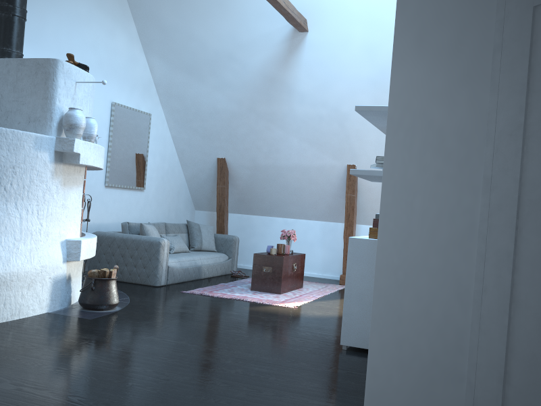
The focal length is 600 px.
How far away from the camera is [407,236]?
103 inches

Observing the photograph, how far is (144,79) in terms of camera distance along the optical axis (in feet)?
30.2

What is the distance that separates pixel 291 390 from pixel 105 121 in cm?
577

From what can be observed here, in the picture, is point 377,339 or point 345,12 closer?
point 377,339

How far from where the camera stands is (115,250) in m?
7.76

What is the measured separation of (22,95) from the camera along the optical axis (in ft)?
18.4

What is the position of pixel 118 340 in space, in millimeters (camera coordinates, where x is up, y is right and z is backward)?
(-1053, -1161, -4608)

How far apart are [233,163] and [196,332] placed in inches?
203

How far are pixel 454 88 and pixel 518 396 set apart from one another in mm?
1193

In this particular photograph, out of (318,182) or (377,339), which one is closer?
(377,339)

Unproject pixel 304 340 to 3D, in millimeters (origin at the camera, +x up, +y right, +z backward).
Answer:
(-1176, 290, -5125)

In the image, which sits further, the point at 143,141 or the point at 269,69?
the point at 143,141

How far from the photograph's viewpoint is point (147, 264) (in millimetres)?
7582

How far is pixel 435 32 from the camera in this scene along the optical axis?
255 centimetres

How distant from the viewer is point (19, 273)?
16.6ft

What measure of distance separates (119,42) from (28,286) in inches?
178

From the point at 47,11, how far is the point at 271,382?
5539 mm

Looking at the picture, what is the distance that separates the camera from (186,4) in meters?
8.37

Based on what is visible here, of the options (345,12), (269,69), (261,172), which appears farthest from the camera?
(261,172)

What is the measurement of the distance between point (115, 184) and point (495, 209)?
720 cm

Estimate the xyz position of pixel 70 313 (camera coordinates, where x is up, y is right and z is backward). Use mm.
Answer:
(-1012, -1824, -5517)

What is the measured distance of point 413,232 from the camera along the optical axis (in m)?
2.58

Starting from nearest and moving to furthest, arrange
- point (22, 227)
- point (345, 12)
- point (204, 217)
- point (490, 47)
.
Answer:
point (490, 47), point (22, 227), point (345, 12), point (204, 217)
